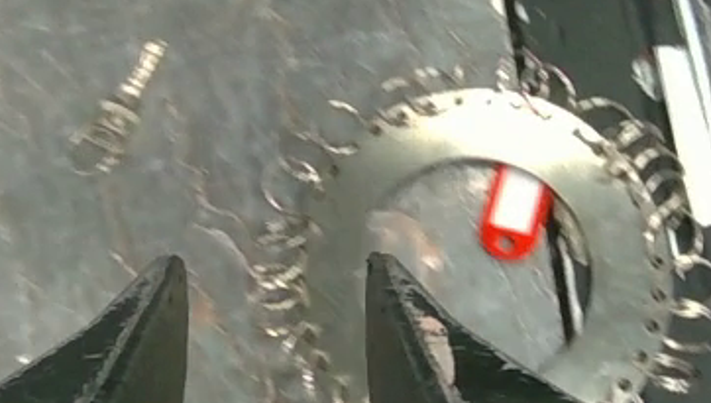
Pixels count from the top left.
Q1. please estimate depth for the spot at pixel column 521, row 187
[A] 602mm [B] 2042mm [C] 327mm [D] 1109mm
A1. C

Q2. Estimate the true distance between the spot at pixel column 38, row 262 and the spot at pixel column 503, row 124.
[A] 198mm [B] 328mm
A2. A

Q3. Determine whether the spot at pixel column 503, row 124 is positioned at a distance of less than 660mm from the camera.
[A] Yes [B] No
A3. A

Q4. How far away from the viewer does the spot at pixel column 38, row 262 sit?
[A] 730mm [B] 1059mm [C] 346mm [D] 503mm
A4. C

